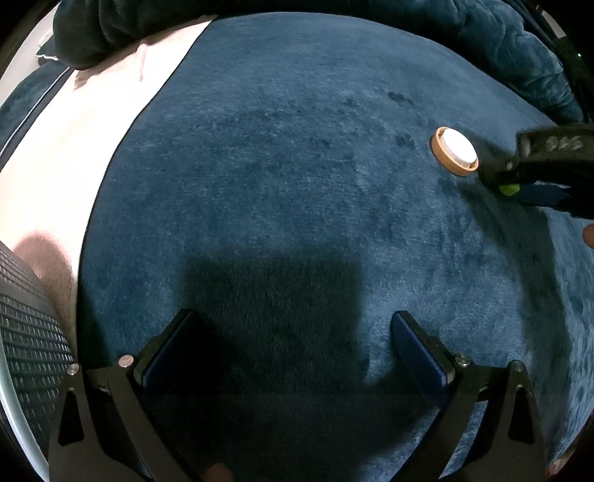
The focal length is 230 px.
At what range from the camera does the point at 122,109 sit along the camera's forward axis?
0.486ft

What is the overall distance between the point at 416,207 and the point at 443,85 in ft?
0.646

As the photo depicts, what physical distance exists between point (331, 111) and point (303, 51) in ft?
0.391

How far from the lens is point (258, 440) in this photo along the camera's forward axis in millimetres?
76

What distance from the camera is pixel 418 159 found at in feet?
0.419

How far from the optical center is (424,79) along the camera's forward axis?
17.0 centimetres

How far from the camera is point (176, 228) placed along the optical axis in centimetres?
10.9

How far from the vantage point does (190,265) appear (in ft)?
0.339

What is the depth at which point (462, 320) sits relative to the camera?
0.306 feet

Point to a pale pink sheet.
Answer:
(74,156)

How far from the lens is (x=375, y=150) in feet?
0.423

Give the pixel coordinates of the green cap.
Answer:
(509, 190)

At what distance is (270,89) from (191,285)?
15.5cm

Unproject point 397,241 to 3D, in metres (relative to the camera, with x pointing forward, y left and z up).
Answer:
(0.108, -0.051, 0.003)

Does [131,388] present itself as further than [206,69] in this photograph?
No

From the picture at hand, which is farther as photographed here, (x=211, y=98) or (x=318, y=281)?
(x=211, y=98)

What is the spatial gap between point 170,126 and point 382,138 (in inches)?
6.06

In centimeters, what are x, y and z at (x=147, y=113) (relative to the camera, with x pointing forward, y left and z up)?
(14.4, 13.1, 11.8)

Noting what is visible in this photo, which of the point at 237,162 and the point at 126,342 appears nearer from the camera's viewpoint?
the point at 126,342

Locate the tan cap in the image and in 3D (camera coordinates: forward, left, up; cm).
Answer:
[455,151], at (11.5, -10.5, 6.4)
